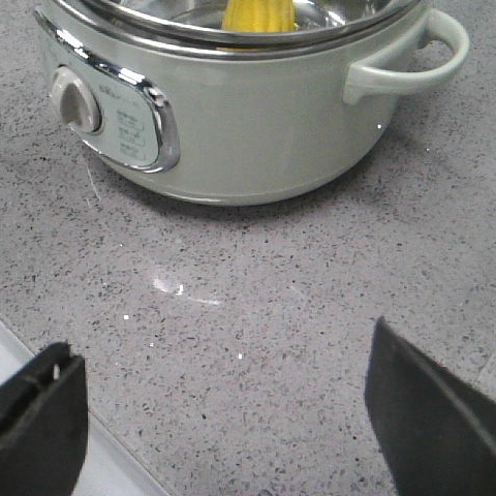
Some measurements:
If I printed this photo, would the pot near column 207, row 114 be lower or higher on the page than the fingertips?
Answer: The pot near column 207, row 114 is higher in the photo.
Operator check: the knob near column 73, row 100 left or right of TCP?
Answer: Left!
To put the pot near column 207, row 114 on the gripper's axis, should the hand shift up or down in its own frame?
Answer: The gripper should go up.
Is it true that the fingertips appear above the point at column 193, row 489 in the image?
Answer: Yes.
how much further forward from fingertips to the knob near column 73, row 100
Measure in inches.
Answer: 7.8 inches from the fingertips.
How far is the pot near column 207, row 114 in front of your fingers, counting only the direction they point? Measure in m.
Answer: 0.171 meters in the pointing direction.
